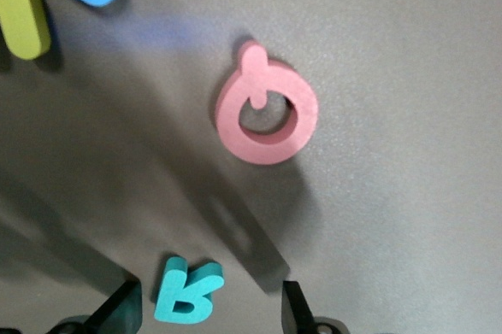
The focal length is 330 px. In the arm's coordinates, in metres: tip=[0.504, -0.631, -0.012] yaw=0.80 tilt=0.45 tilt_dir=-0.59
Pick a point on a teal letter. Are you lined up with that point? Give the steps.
Teal letter: pixel (187, 291)
Where the gripper would land: (210, 303)
Offset right in the picture ≈ -0.009 m
Offset up in the picture ≈ 0.023 m
Picture right, in the arm's axes = (cos(yaw), sin(yaw)) = (cos(0.80), sin(0.80)) = (0.697, 0.717)
Picture up, in the arm's axes = (-sin(yaw), cos(yaw)) = (-0.717, 0.697)
Move = offset right × picture right + offset up × picture up = -0.009 × (0.697, 0.717) + 0.023 × (-0.717, 0.697) = (-0.023, 0.010) m
New position = tip + move = (0.504, -0.631) + (-0.023, 0.010) = (0.481, -0.621) m
Length of the move = √((-0.023)² + 0.010²) = 0.025 m
Lined up (within 0.02 m)? 0.025 ≥ 0.02, so no
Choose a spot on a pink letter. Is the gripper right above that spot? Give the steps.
Pink letter: pixel (267, 114)
Where the gripper would land: (210, 303)
Offset right in the picture ≈ 0.025 m
Offset up in the picture ≈ 0.098 m
Picture right, in the arm's axes = (cos(yaw), sin(yaw)) = (cos(0.80), sin(0.80)) = (0.697, 0.717)
Picture up, in the arm's axes = (-sin(yaw), cos(yaw)) = (-0.717, 0.697)
Move = offset right × picture right + offset up × picture up = 0.025 × (0.697, 0.717) + 0.098 × (-0.717, 0.697) = (-0.053, 0.086) m
New position = tip + move = (0.504, -0.631) + (-0.053, 0.086) = (0.451, -0.545) m
Length of the move = √((-0.053)² + 0.086²) = 0.101 m
Lined up (within 0.02 m)? 0.101 ≥ 0.02, so no
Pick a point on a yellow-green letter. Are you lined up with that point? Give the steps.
Yellow-green letter: pixel (0, 17)
Where the gripper would land: (210, 303)
Offset right in the picture ≈ -0.047 m
Offset up in the picture ≈ 0.130 m
Picture right, in the arm's axes = (cos(yaw), sin(yaw)) = (cos(0.80), sin(0.80)) = (0.697, 0.717)
Picture up, in the arm's axes = (-sin(yaw), cos(yaw)) = (-0.717, 0.697)
Move = offset right × picture right + offset up × picture up = -0.047 × (0.697, 0.717) + 0.130 × (-0.717, 0.697) = (-0.126, 0.057) m
New position = tip + move = (0.504, -0.631) + (-0.126, 0.057) = (0.378, -0.574) m
Length of the move = √((-0.126)² + 0.057²) = 0.138 m
Lined up (within 0.02 m)? 0.138 ≥ 0.02, so no
